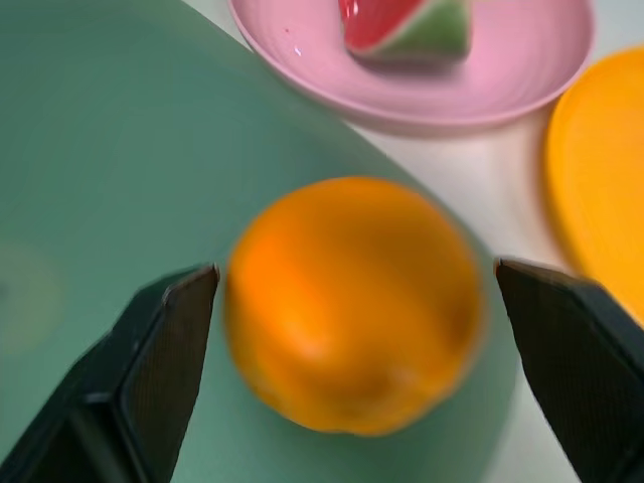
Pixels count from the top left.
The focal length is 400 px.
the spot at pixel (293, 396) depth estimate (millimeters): 88
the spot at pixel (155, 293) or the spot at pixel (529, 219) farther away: spot at pixel (529, 219)
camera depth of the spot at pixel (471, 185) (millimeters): 193
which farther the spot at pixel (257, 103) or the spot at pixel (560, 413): spot at pixel (257, 103)
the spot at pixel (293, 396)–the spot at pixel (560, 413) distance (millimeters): 53
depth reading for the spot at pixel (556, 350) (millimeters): 76
